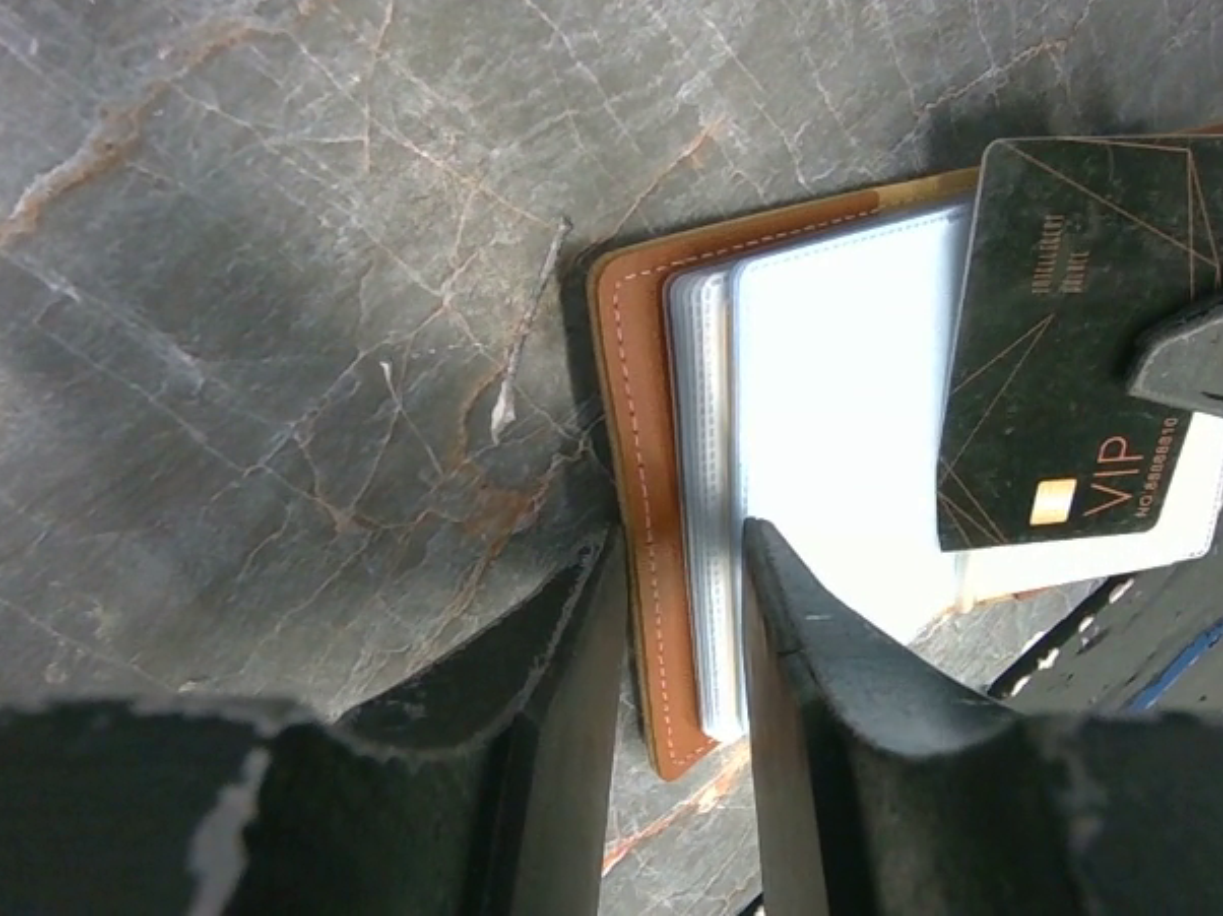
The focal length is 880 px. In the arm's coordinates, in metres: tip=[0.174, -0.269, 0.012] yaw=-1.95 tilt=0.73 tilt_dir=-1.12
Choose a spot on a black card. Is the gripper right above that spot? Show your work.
Black card: pixel (1114, 216)
Going straight down, the gripper lands at: (667, 533)
Offset right in the picture ~ 0.080 m
Offset up in the picture ~ 0.050 m
Picture right, in the arm's axes = (cos(yaw), sin(yaw)) = (cos(-1.95), sin(-1.95)) = (-0.370, -0.929)
Picture up, in the arm's axes = (-sin(yaw), cos(yaw)) = (0.929, -0.370)
Move = offset right * picture right + offset up * picture up = 0.080 * (-0.370, -0.929) + 0.050 * (0.929, -0.370) = (0.017, -0.093) m
Goal = tip + move = (0.174, -0.269) + (0.017, -0.093) = (0.191, -0.362) m
Length of the move = sqrt(0.017**2 + (-0.093)**2) = 0.095 m
Lined up (within 0.02 m)? 0.095 >= 0.02, so no
